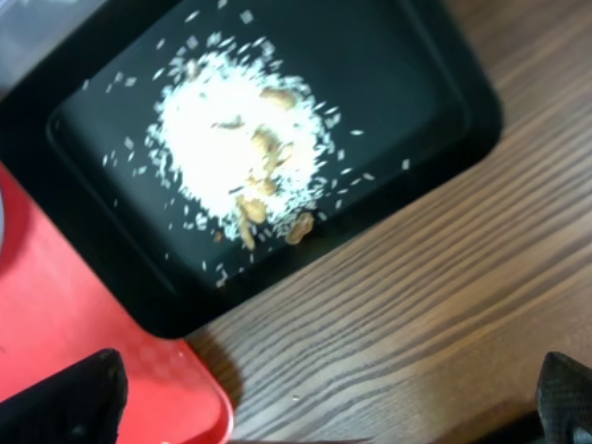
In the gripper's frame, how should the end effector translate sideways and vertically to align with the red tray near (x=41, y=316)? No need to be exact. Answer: 23 cm to the left, then 15 cm down
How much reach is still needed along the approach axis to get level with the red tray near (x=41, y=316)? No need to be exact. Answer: 20 cm
